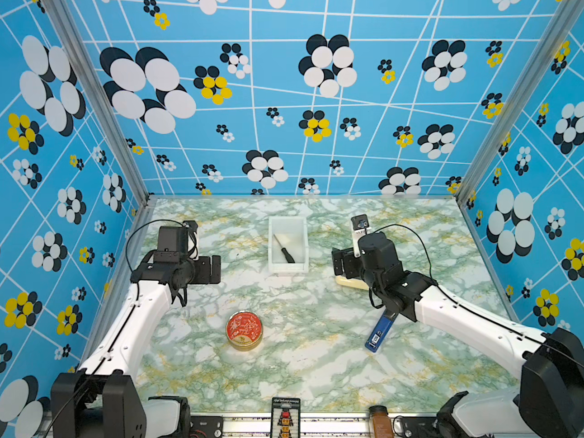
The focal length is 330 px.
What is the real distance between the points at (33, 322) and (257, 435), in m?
0.567
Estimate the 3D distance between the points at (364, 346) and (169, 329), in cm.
52.7
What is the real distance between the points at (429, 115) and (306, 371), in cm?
81.8
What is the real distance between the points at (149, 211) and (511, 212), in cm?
119.2
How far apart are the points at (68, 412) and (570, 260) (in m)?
1.040
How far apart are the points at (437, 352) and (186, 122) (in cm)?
97.0
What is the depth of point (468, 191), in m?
1.196
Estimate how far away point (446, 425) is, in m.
0.655
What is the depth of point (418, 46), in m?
0.865
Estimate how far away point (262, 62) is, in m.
0.905
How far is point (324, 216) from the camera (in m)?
1.171
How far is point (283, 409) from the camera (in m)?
0.776
